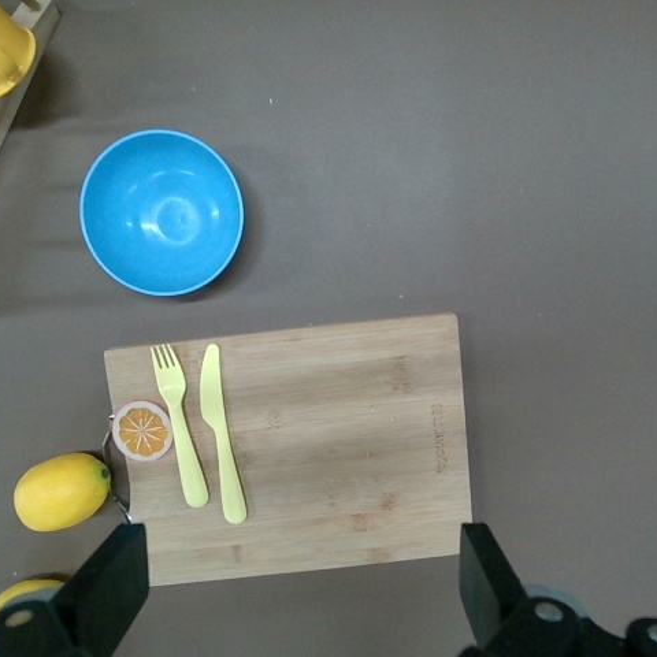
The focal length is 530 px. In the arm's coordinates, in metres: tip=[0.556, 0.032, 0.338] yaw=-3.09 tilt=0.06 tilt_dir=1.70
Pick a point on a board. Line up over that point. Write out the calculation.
Board: pixel (336, 440)
Going straight down, the gripper lands at: (325, 347)
Gap right in the image ~ 0.008 m
Gap up in the image ~ -0.088 m
Image right, in the arm's axes = (cos(yaw), sin(yaw)) = (cos(-3.09), sin(-3.09)) = (-0.999, -0.052)
Image up, in the arm's axes = (-sin(yaw), cos(yaw)) = (0.052, -0.999)
Move = gap right * image right + gap up * image up = 0.008 * (-0.999, -0.052) + (-0.088) * (0.052, -0.999) = (-0.013, 0.087) m
New position = tip + move = (0.556, 0.032) + (-0.013, 0.087) = (0.543, 0.119) m
Length of the move = sqrt((-0.013)**2 + 0.087**2) = 0.088 m
Lined up already (within 0.02 m)? 0.088 >= 0.02, so no
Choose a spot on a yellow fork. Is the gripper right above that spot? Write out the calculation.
Yellow fork: pixel (181, 430)
Going straight down, the gripper lands at: (325, 347)
Gap right in the image ~ -0.135 m
Gap up in the image ~ -0.074 m
Image right, in the arm's axes = (cos(yaw), sin(yaw)) = (cos(-3.09), sin(-3.09)) = (-0.999, -0.052)
Image up, in the arm's axes = (-sin(yaw), cos(yaw)) = (0.052, -0.999)
Move = gap right * image right + gap up * image up = -0.135 * (-0.999, -0.052) + (-0.074) * (0.052, -0.999) = (0.131, 0.081) m
New position = tip + move = (0.556, 0.032) + (0.131, 0.081) = (0.687, 0.113) m
Length of the move = sqrt(0.131**2 + 0.081**2) = 0.154 m
Lined up (within 0.02 m)? 0.154 >= 0.02, so no
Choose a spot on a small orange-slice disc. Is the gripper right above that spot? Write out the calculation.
Small orange-slice disc: pixel (144, 430)
Going straight down, the gripper lands at: (325, 347)
Gap right in the image ~ -0.170 m
Gap up in the image ~ -0.073 m
Image right, in the arm's axes = (cos(yaw), sin(yaw)) = (cos(-3.09), sin(-3.09)) = (-0.999, -0.052)
Image up, in the arm's axes = (-sin(yaw), cos(yaw)) = (0.052, -0.999)
Move = gap right * image right + gap up * image up = -0.170 * (-0.999, -0.052) + (-0.073) * (0.052, -0.999) = (0.166, 0.082) m
New position = tip + move = (0.556, 0.032) + (0.166, 0.082) = (0.722, 0.114) m
Length of the move = sqrt(0.166**2 + 0.082**2) = 0.185 m
Lined up (within 0.02 m)? 0.185 >= 0.02, so no
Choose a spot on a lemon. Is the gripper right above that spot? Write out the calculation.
Lemon: pixel (62, 492)
Going straight down, the gripper lands at: (325, 347)
Gap right in the image ~ -0.231 m
Gap up in the image ~ -0.115 m
Image right, in the arm's axes = (cos(yaw), sin(yaw)) = (cos(-3.09), sin(-3.09)) = (-0.999, -0.052)
Image up, in the arm's axes = (-sin(yaw), cos(yaw)) = (0.052, -0.999)
Move = gap right * image right + gap up * image up = -0.231 * (-0.999, -0.052) + (-0.115) * (0.052, -0.999) = (0.225, 0.127) m
New position = tip + move = (0.556, 0.032) + (0.225, 0.127) = (0.781, 0.159) m
Length of the move = sqrt(0.225**2 + 0.127**2) = 0.258 m
Lined up (within 0.02 m)? 0.258 >= 0.02, so no
